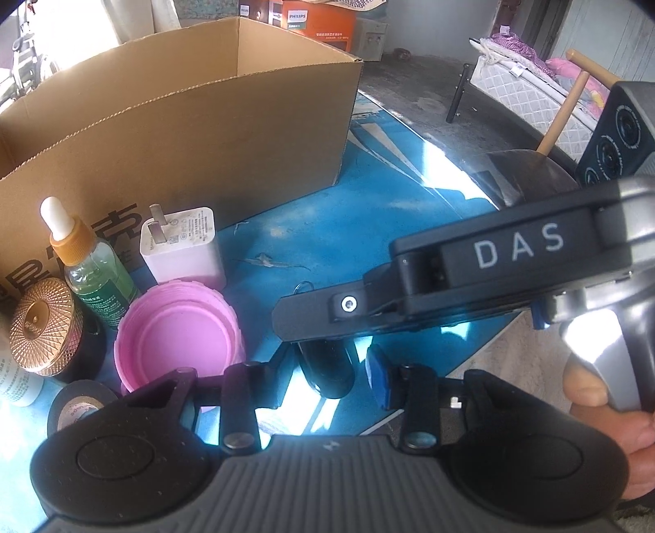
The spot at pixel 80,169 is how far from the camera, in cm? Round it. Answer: 11
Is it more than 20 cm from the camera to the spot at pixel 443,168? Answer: yep
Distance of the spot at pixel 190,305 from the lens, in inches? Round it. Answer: 7
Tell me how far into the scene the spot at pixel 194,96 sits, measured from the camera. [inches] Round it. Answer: 5
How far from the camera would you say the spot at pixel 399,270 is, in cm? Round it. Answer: 7
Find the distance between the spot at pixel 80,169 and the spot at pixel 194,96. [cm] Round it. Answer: 7
